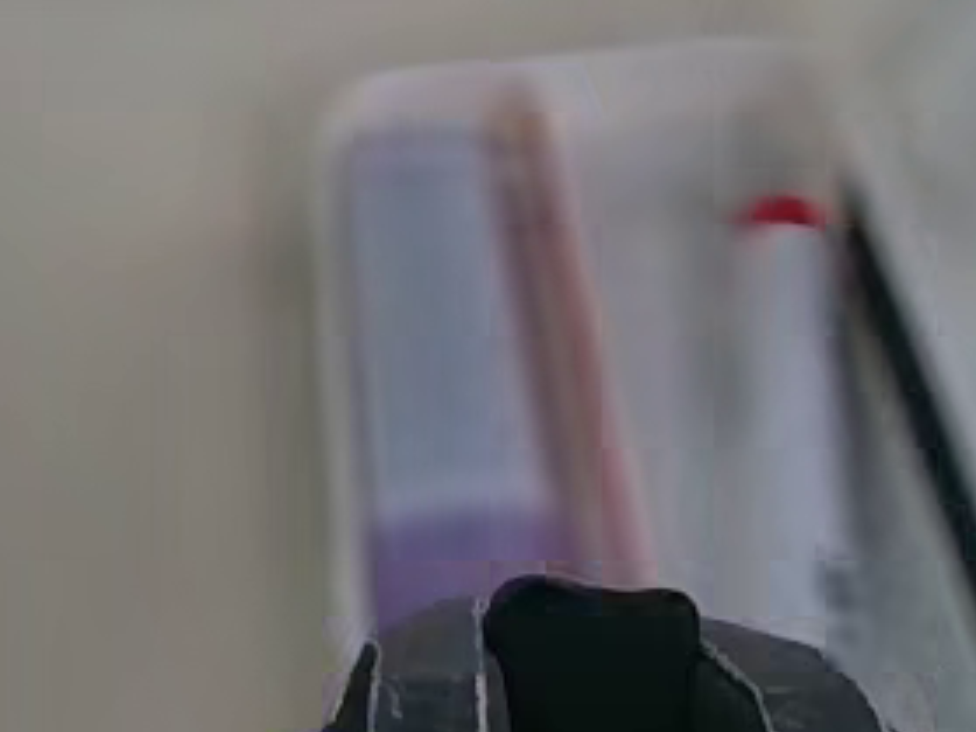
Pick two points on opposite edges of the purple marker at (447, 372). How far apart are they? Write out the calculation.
Physical size ≈ 2.6 cm
Opposite edges: (353, 380), (531, 366)
Size in the image = sqrt((531 - 353)^2 + (380 - 366)^2) = 179 px
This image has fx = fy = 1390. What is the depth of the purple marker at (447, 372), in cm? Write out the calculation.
Distance from the camera = focal length * physical size / size in the image = 1390 * 2.6 / 179 = 20.2 cm
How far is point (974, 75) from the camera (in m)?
0.211
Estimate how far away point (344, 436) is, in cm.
20.4
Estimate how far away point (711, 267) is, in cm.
22.3
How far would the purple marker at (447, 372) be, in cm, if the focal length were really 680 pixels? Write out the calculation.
Distance from the camera = focal length * physical size / size in the image = 680 * 2.6 / 179 = 9.9 cm
